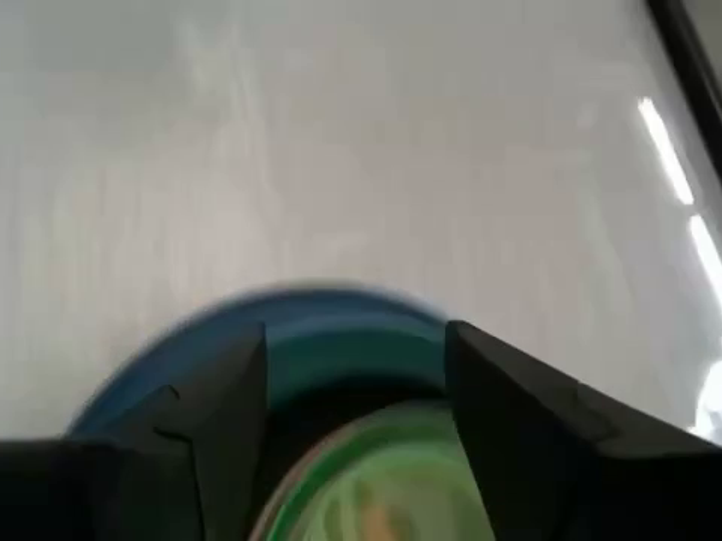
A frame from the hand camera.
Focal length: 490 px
What distance separates the slate-blue plate at (285, 310) from the spot at (618, 266)? (in cm) Tell me briefly.

My estimate is 24.8 cm.

how far the spot at (715, 278) from the spot at (47, 290)
(in cm) Tell me briefly.

About 44.7 cm.

What depth does the camera see the slate-blue plate at (285, 310) at? (in cm) Tell me briefly.

About 23.9 cm from the camera.

If I'm looking through this camera, how far away is the spot at (47, 290)? (in cm) Tell me briefly.

Looks like 21.4 cm.

